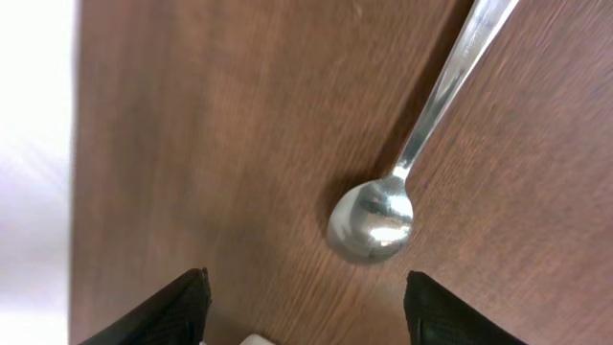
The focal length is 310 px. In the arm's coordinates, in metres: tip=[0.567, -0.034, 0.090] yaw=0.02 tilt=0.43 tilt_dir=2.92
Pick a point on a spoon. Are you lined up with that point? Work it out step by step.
Spoon: at (371, 218)
Where the gripper would land: (362, 197)
Offset right in the picture ≈ 0.005 m
Offset up in the picture ≈ -0.012 m
Picture right, in the arm's axes = (cos(yaw), sin(yaw)) = (cos(0.02), sin(0.02)) = (1.000, 0.020)
Picture up, in the arm's axes = (-sin(yaw), cos(yaw)) = (-0.020, 1.000)
Move = offset right × picture right + offset up × picture up = 0.005 × (1.000, 0.020) + (-0.012) × (-0.020, 1.000) = (0.005, -0.012) m
Target = tip + move = (0.567, -0.034) + (0.005, -0.012) = (0.572, -0.046) m
Length of the move = √(0.005² + (-0.012)²) = 0.013 m
Lined up (within 0.02 m)? 0.013 < 0.02, so yes
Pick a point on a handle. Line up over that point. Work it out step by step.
Handle: at (480, 30)
Where the gripper would land: (362, 197)
Offset right in the picture ≈ 0.042 m
Offset up in the picture ≈ 0.078 m
Picture right, in the arm's axes = (cos(yaw), sin(yaw)) = (cos(0.02), sin(0.02)) = (1.000, 0.020)
Picture up, in the arm's axes = (-sin(yaw), cos(yaw)) = (-0.020, 1.000)
Move = offset right × picture right + offset up × picture up = 0.042 × (1.000, 0.020) + 0.078 × (-0.020, 1.000) = (0.040, 0.079) m
Target = tip + move = (0.567, -0.034) + (0.040, 0.079) = (0.607, 0.045) m
Length of the move = √(0.040² + 0.079²) = 0.089 m
Lined up already (within 0.02 m)? 0.089 ≥ 0.02, so no
